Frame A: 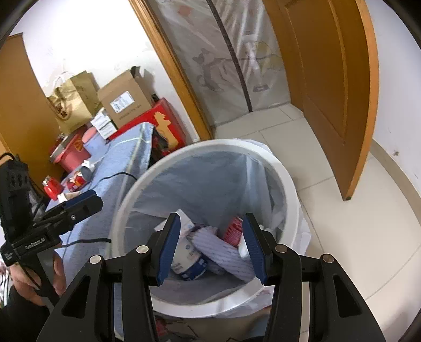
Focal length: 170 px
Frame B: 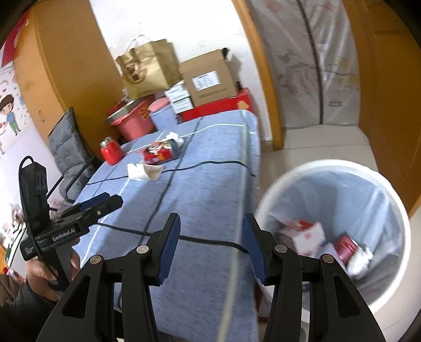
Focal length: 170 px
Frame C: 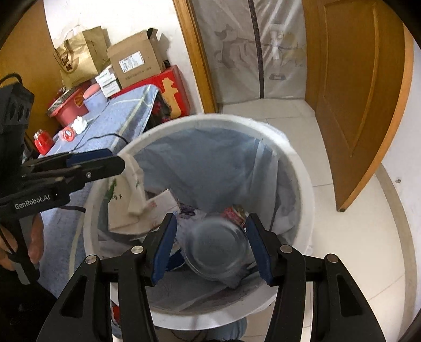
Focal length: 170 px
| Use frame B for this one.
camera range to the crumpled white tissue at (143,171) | 34.3 centimetres |
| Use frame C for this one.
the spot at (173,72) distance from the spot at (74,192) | 77.6 centimetres |
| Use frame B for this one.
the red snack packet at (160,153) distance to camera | 39.0 centimetres |
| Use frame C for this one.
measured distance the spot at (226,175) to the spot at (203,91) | 87.5 centimetres |
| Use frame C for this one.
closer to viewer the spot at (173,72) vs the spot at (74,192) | the spot at (74,192) |
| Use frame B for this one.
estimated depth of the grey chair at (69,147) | 59.4 centimetres |
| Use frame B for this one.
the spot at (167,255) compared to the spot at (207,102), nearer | the spot at (167,255) |
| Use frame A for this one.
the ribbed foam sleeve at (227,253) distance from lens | 21.2 centimetres |
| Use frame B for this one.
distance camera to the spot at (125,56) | 63.7 centimetres |
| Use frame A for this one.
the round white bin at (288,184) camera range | 16.0 centimetres |
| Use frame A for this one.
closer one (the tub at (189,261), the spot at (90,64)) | the tub at (189,261) |
